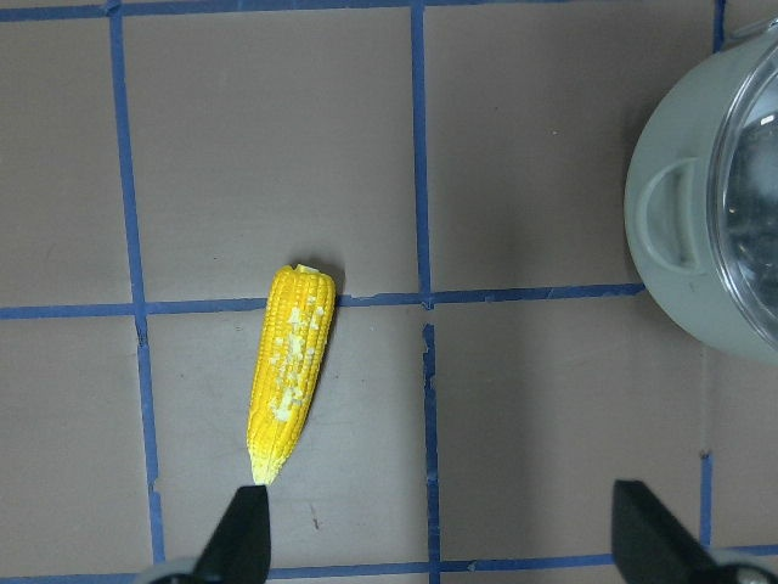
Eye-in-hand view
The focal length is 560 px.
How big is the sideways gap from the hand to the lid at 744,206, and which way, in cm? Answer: Close to 25.3 cm to the right.
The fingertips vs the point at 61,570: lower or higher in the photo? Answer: The fingertips are higher in the photo.
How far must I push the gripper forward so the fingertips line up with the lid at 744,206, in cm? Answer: Still 28.1 cm.
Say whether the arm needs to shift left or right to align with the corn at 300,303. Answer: Going by the photo, left.
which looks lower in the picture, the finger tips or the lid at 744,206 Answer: In the picture, the finger tips appear lower than the lid at 744,206.
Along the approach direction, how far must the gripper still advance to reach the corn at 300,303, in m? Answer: Something like 0.267 m.
